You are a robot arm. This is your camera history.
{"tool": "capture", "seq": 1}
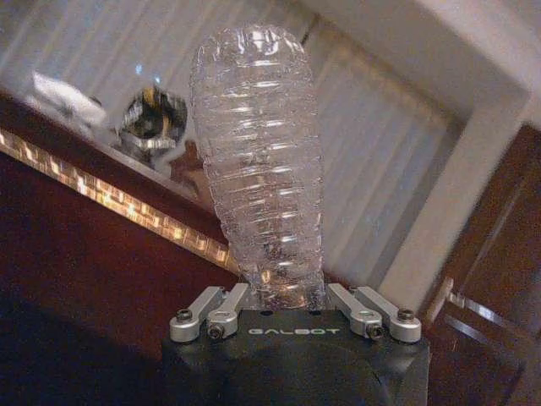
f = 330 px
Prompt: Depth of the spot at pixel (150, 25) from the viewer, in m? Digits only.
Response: 2.37

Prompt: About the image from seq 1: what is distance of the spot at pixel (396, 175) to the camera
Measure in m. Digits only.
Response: 2.64

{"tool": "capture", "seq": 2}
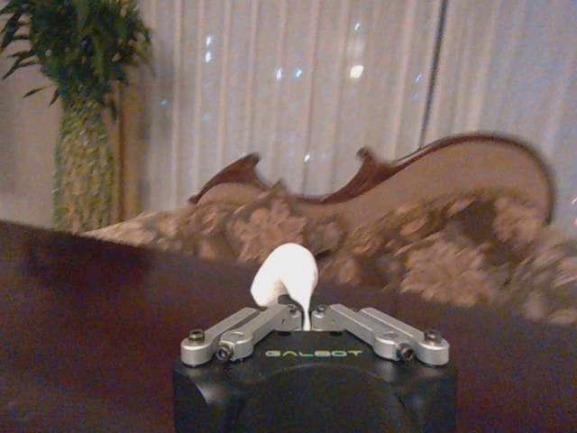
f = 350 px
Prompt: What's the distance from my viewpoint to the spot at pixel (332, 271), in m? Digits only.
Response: 1.48

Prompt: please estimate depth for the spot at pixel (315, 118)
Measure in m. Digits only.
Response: 2.30

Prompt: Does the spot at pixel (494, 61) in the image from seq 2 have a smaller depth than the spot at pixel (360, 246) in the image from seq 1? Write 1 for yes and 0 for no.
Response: 1

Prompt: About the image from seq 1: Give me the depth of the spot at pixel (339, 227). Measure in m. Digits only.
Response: 2.61

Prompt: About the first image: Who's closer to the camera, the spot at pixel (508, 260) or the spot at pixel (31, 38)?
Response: spot at pixel (508, 260)

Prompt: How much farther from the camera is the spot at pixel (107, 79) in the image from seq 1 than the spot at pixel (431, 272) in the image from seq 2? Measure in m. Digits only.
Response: 1.13

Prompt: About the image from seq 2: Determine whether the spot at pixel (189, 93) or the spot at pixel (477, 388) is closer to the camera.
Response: spot at pixel (477, 388)

